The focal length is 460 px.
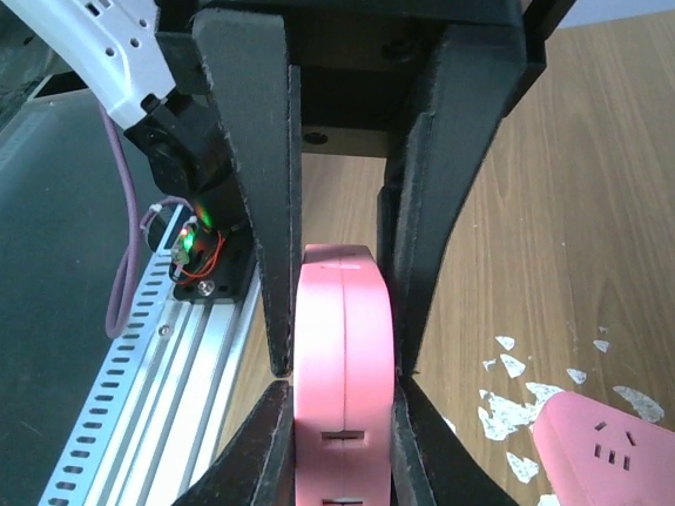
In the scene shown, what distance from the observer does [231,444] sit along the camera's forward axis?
0.065 m

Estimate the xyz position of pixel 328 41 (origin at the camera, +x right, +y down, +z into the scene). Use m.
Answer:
(-0.002, -0.048, 0.104)

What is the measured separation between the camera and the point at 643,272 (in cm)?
31.4

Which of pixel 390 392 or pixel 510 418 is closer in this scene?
pixel 390 392

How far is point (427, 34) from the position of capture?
10.1 cm

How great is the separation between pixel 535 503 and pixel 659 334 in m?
0.133

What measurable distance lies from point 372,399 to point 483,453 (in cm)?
23.6

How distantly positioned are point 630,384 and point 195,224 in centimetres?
38.1

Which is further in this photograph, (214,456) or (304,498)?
(214,456)

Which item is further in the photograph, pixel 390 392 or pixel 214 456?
pixel 214 456

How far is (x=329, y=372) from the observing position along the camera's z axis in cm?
7.7

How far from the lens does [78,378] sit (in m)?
0.394

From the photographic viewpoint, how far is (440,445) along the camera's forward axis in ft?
0.211

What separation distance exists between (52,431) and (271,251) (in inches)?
14.70

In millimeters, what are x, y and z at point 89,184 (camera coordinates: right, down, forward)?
(-309, -85, 571)

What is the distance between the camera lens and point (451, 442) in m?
0.064

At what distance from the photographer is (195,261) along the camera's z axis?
0.427 meters
